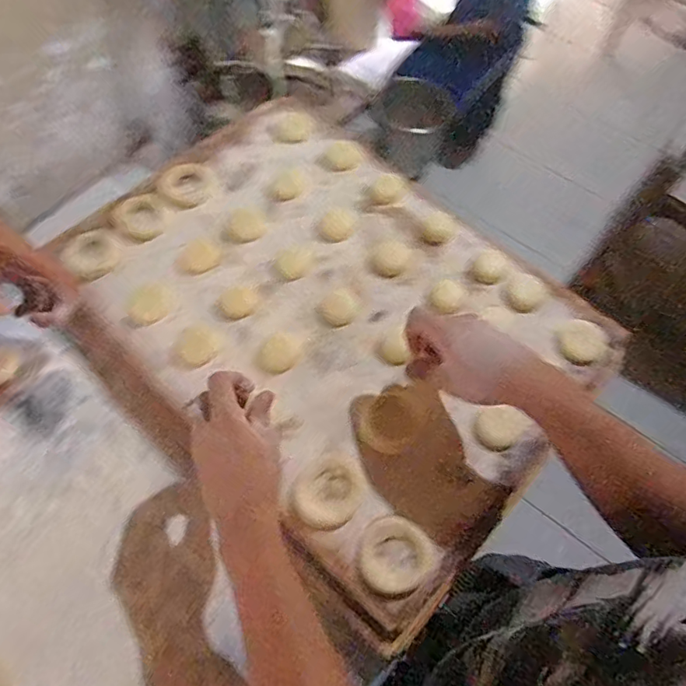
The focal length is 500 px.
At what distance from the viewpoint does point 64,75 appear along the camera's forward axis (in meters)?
1.65

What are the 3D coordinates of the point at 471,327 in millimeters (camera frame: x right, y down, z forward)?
(115, -14, 451)

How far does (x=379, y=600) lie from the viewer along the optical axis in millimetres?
453

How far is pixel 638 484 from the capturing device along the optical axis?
41.1 centimetres

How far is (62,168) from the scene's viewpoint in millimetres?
1807

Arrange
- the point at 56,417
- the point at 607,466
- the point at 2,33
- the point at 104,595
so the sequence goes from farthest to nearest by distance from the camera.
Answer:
the point at 2,33, the point at 56,417, the point at 104,595, the point at 607,466

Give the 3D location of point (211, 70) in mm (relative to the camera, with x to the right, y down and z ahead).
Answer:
(-408, -850, 1569)

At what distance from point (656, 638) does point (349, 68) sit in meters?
2.17

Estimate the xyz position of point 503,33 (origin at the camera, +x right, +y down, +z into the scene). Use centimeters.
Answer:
(62.2, -120.0, 194.9)

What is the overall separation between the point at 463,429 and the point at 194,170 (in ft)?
1.56

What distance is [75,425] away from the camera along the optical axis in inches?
22.40

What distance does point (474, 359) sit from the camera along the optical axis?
43.9 cm

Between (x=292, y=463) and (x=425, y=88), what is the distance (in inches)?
72.93

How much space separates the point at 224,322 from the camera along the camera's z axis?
574 mm

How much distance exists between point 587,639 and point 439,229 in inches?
18.25

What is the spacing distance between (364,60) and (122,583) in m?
2.04

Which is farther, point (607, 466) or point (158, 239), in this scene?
point (158, 239)

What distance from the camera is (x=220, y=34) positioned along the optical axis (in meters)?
1.52

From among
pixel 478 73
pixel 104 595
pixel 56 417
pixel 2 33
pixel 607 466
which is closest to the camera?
pixel 607 466

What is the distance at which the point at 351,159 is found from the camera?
676 millimetres

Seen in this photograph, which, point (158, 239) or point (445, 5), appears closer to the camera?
point (158, 239)

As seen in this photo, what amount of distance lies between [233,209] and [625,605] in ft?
1.84

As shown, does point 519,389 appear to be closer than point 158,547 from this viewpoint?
Yes
